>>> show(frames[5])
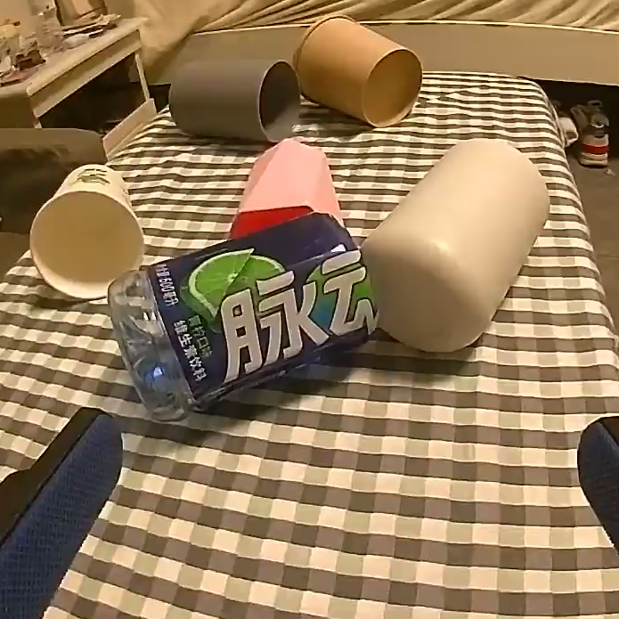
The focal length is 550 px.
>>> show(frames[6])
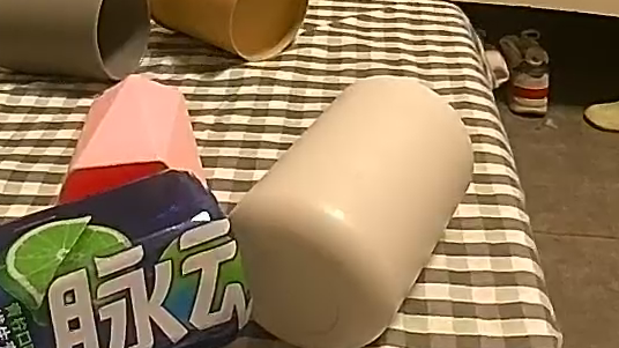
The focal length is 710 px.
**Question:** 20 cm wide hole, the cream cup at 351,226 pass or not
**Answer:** yes

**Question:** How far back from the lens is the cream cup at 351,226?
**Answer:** 23.0 cm

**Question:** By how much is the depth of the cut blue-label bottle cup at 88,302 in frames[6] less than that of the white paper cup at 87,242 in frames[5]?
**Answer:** 9.1 cm

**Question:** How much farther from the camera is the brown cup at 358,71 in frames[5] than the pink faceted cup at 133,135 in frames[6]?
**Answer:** 14.0 cm

